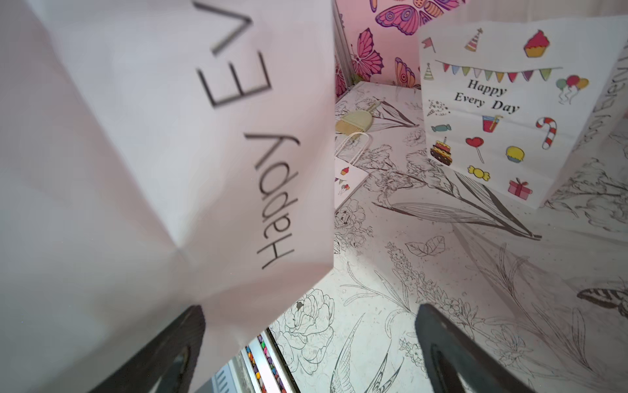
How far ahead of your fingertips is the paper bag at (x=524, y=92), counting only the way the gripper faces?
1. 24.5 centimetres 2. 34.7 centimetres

1. 24.5 centimetres

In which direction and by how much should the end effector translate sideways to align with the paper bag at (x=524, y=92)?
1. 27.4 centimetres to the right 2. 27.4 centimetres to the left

1. 27.4 centimetres to the right

